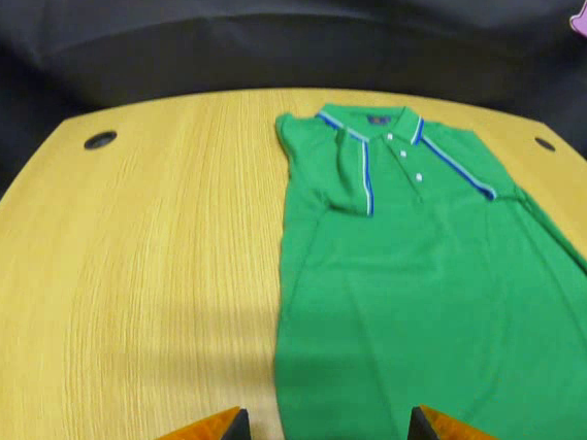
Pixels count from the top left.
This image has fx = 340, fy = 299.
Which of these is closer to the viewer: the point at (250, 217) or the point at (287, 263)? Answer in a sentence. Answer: Comparing the point at (250, 217) and the point at (287, 263), the smaller distance from the camera belongs to the point at (287, 263).
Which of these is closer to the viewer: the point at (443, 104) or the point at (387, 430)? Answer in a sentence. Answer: Comparing the point at (443, 104) and the point at (387, 430), the smaller distance from the camera belongs to the point at (387, 430).
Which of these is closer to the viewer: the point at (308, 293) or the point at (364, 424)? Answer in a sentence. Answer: Comparing the point at (308, 293) and the point at (364, 424), the smaller distance from the camera belongs to the point at (364, 424).
